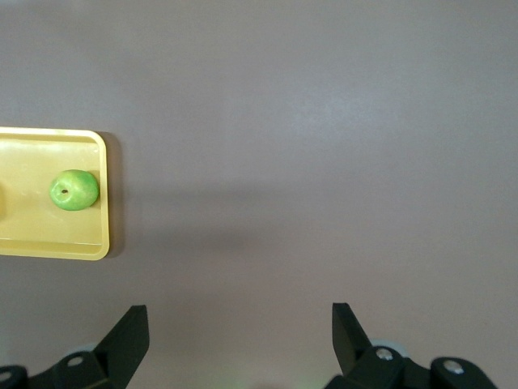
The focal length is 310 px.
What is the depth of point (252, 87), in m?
0.59
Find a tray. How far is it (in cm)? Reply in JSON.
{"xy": [36, 228], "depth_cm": 66.0}
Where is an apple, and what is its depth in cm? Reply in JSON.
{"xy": [74, 190], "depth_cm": 57.0}
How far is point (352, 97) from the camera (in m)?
0.58
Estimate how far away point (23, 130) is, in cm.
60.7
